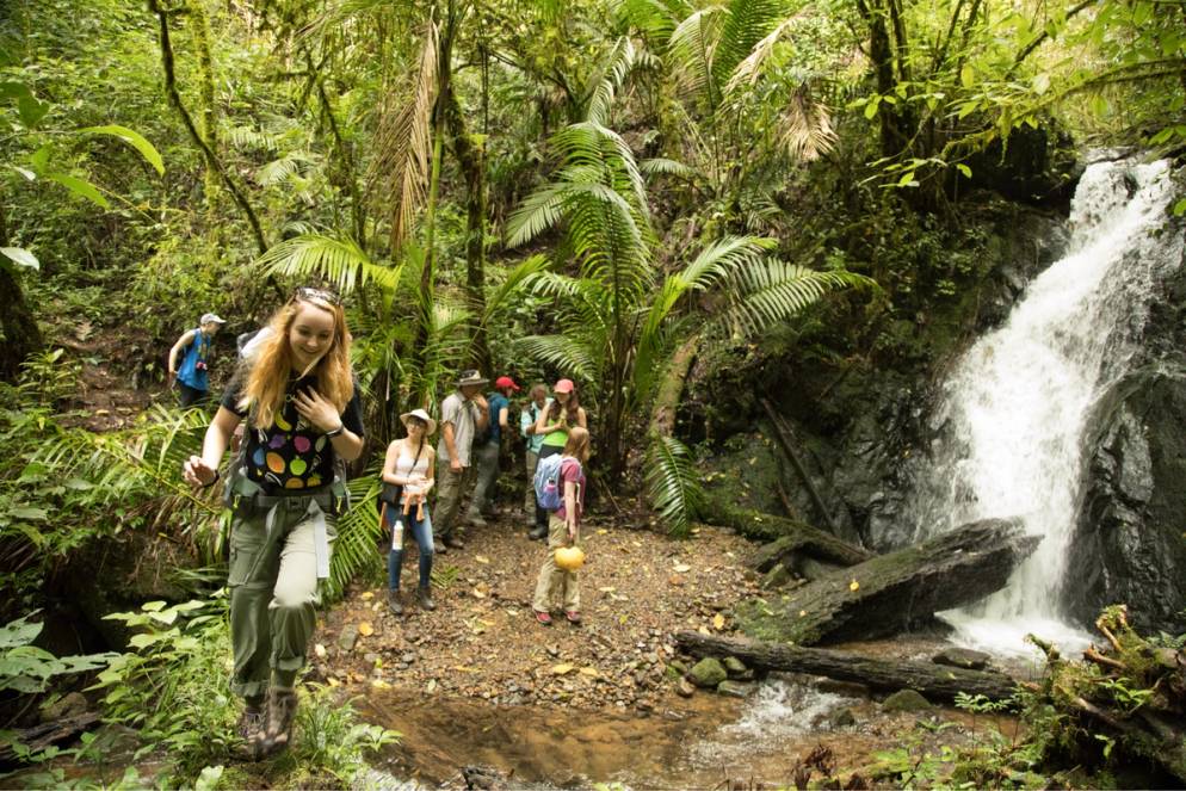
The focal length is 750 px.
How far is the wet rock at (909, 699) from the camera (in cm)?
544.1
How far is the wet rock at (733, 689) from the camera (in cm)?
580.5
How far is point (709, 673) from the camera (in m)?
5.914
